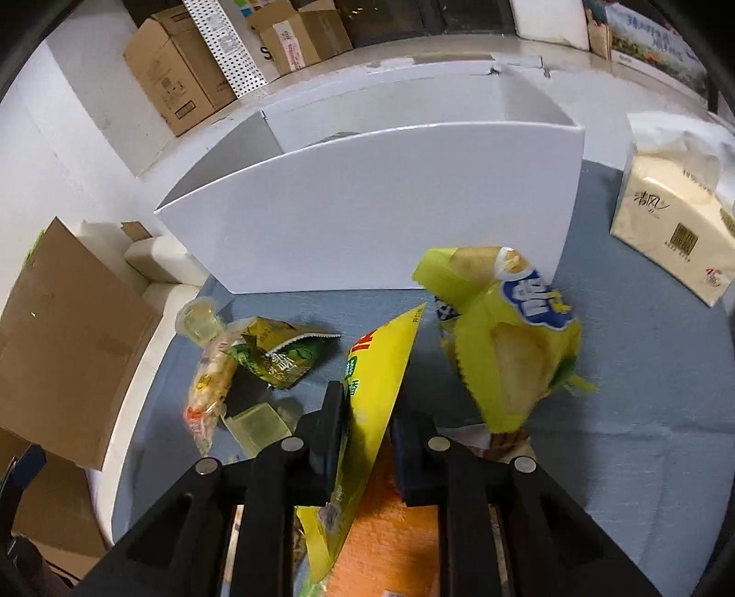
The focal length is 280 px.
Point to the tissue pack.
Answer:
[675, 234]

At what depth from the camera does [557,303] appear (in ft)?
0.316

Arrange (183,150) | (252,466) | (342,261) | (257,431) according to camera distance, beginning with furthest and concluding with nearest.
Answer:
(183,150) → (342,261) → (257,431) → (252,466)

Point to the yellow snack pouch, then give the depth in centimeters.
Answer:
(372, 381), 10.2 centimeters

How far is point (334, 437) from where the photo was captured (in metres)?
0.081

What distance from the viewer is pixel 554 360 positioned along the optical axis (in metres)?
0.088

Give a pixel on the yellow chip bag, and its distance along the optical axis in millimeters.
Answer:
(510,349), 92 millimeters

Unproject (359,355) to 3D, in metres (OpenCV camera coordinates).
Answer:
(-0.001, 0.016, 0.118)

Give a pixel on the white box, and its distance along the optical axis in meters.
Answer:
[367, 229], 0.157 meters

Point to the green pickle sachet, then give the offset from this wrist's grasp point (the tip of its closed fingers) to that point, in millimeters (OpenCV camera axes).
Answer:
(280,356), offset (-52, -12, 42)

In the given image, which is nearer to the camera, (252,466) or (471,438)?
(252,466)

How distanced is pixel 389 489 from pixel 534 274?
12.1 centimetres

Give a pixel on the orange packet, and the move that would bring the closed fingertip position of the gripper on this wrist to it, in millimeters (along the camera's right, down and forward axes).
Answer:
[390, 547], offset (12, 72, -28)

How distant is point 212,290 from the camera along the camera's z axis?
28.2cm

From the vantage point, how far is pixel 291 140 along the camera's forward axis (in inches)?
11.94

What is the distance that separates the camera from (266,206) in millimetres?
151

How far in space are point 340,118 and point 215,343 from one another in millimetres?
274

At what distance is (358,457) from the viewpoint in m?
0.089

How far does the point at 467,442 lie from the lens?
13.0cm

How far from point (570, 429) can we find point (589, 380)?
1.31 inches

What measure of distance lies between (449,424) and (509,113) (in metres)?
0.302

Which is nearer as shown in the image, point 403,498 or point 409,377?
point 403,498

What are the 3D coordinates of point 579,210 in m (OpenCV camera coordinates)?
(0.199, -0.099, 0.189)
